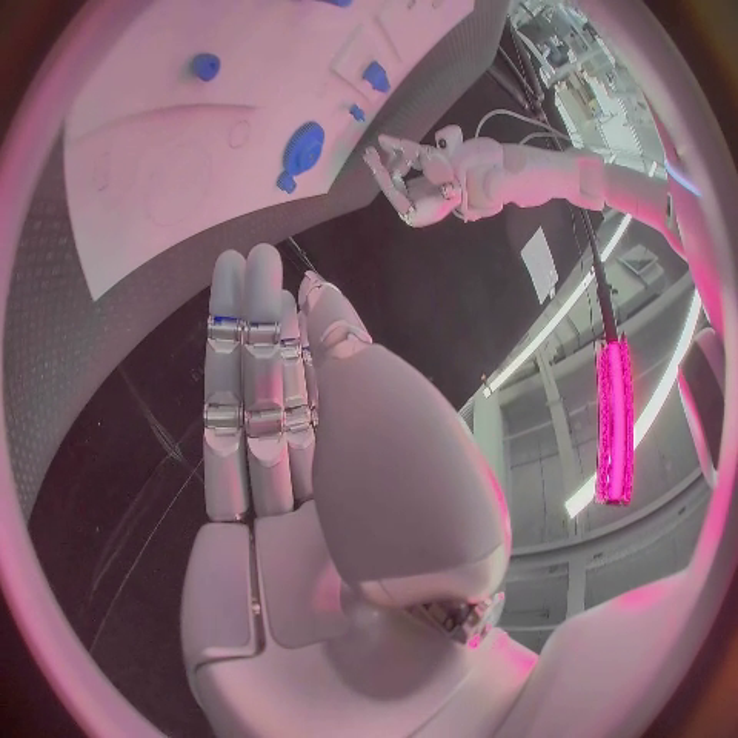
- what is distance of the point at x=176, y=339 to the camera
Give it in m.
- 0.54 m
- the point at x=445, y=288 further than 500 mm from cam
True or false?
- True
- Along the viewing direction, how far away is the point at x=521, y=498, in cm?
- 227 cm
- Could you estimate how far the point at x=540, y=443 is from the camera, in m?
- 2.40 m
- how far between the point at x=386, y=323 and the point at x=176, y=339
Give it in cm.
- 95 cm
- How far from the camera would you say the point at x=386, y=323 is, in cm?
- 109 cm
